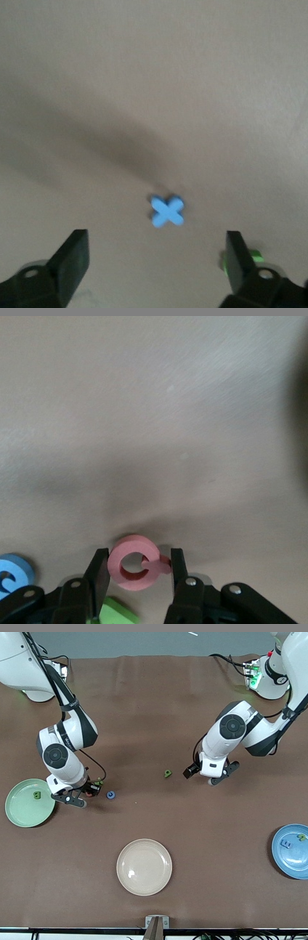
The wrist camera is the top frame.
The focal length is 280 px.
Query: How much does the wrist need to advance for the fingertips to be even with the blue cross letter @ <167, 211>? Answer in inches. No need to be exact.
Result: About 2 in
